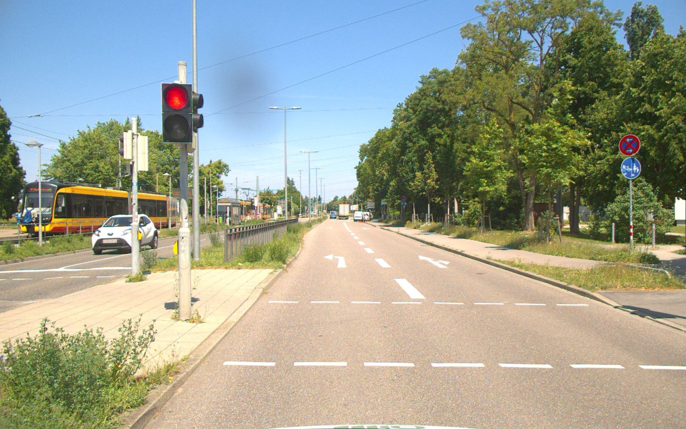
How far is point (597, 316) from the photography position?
8.75 m

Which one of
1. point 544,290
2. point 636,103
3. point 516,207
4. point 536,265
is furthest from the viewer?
point 516,207

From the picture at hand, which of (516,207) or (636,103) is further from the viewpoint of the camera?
(516,207)

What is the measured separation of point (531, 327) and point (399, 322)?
5.89ft

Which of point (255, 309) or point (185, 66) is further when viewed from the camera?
point (255, 309)

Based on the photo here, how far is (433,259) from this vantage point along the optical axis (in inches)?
740

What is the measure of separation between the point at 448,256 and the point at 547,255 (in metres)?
3.33

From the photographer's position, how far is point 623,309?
9.39m

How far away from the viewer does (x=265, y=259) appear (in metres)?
16.8

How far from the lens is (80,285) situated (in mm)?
13083

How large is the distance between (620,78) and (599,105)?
10.6ft

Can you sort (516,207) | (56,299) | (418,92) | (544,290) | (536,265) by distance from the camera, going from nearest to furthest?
(56,299) → (544,290) → (536,265) → (516,207) → (418,92)

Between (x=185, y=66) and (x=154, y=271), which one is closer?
(x=185, y=66)

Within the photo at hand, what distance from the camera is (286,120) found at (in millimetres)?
41956

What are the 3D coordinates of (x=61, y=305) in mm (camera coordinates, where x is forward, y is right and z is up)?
(8915, -4428, -1392)

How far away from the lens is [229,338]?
22.9ft

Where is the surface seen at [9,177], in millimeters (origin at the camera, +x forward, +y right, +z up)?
(65811, -38709, 3626)

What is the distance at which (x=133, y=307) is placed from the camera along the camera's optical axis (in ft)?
28.4

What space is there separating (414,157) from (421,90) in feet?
26.0

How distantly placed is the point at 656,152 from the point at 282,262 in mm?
20650

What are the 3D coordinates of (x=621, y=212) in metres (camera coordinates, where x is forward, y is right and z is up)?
(26.70, 12.64, -0.04)

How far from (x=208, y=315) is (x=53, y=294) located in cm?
513

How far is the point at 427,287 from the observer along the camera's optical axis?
1191cm
